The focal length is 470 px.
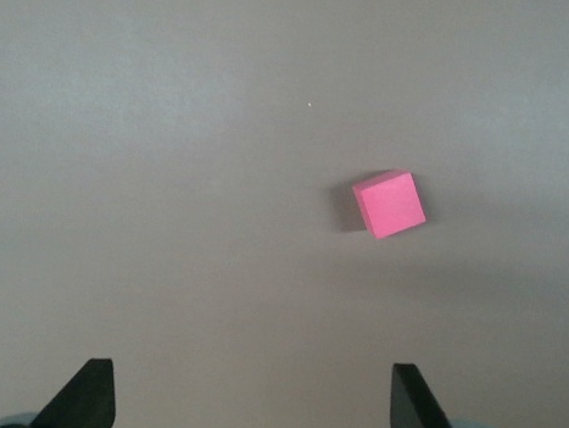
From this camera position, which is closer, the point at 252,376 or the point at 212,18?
the point at 212,18

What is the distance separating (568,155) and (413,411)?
22.29 inches

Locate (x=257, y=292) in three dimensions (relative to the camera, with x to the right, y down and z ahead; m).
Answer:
(-0.034, 0.099, 0.604)

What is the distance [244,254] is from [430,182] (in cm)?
24.9

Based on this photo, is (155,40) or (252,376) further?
(252,376)

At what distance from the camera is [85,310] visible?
60.9cm

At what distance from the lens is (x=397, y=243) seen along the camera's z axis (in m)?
0.59

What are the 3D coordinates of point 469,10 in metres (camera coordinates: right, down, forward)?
(0.218, -0.240, 0.553)

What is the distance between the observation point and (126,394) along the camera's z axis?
62.6 cm

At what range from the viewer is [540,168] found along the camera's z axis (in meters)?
0.58

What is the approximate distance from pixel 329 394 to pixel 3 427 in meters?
0.56

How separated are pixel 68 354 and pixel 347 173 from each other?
43.2 centimetres

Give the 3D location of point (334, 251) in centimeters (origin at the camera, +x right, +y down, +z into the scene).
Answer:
(6.3, 4.7, 59.7)

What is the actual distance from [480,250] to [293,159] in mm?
264

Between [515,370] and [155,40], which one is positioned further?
[515,370]

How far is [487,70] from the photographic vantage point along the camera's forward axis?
56.3 cm

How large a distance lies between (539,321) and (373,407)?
0.800 ft

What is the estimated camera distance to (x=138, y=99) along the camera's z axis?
22.37 inches

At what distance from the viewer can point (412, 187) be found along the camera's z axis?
526 mm

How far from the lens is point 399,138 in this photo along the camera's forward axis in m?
0.57

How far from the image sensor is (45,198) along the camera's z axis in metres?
0.59
